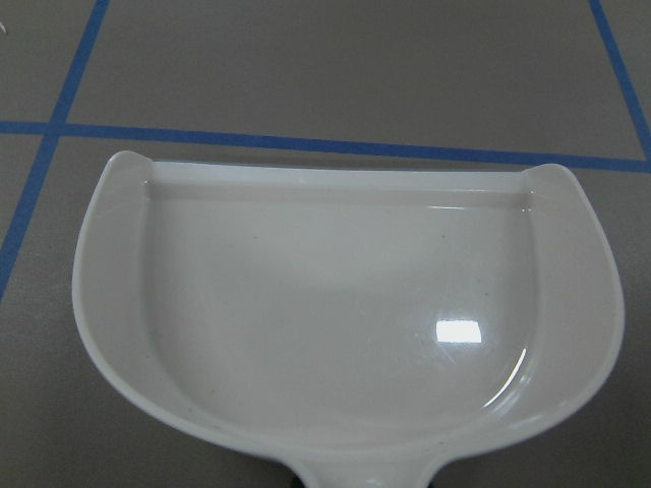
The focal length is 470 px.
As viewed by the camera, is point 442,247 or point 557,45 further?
point 557,45

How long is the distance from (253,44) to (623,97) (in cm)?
27.4

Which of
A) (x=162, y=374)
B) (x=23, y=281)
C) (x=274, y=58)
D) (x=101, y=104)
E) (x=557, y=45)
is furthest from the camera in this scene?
(x=557, y=45)

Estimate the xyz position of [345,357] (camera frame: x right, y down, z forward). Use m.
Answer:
(0.010, 0.056, 0.240)

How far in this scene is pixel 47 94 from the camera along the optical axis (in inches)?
12.41

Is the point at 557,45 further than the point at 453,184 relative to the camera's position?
Yes

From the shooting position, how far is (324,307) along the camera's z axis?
251 millimetres

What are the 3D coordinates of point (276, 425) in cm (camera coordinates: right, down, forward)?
(-2.4, 8.5, 22.6)

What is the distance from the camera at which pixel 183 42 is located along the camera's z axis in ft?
1.127

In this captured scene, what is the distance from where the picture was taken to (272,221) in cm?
27.3

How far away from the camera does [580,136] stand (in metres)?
0.326

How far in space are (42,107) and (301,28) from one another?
189mm

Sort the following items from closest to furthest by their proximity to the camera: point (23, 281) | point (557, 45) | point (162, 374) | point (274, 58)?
point (162, 374), point (23, 281), point (274, 58), point (557, 45)

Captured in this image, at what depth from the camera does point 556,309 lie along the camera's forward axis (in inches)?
9.78

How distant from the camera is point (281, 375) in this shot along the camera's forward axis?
23.5cm

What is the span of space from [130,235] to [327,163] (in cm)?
12.5

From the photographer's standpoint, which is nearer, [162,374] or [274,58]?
[162,374]

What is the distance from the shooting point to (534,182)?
0.292 metres

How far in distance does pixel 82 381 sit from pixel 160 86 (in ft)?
0.649

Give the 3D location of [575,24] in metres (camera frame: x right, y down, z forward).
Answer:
(0.201, -0.179, 0.379)

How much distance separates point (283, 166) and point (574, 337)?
189 millimetres

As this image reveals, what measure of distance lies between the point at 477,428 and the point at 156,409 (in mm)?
144

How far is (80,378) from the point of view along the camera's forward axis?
23.5cm
